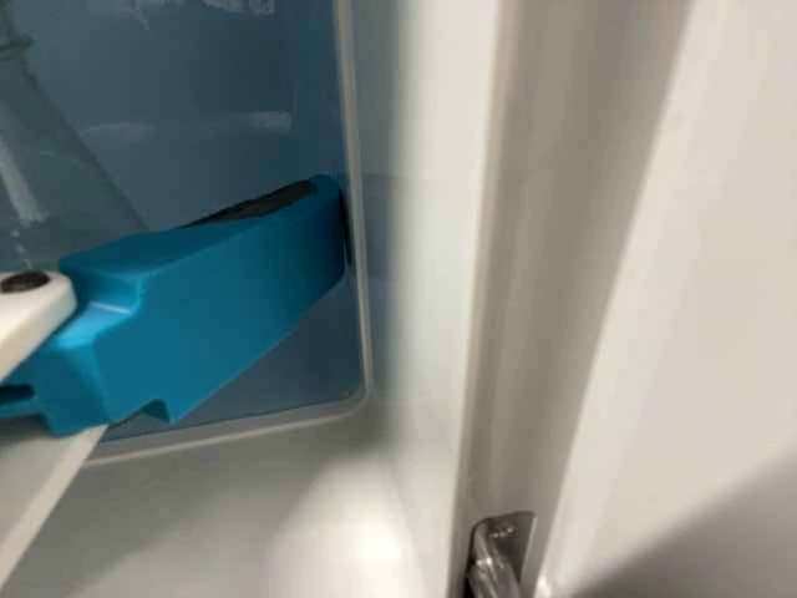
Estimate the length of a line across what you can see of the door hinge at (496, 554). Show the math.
Real size ≈ 1.0 cm
Opposite edges: (468, 550), (524, 558)
Size in pixels = √((524 − 468)² + (558 − 550)²) = 57 px
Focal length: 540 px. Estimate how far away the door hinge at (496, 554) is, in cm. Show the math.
Depth = focal length × real size ÷ size in pixels = 540 × 1.0 ÷ 57 = 9.5 cm
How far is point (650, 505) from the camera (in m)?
0.07
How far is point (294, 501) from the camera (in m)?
0.16
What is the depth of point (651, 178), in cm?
5.3
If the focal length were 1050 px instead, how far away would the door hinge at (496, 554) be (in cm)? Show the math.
Depth = focal length × real size ÷ size in pixels = 1050 × 1.0 ÷ 57 = 18.4 cm
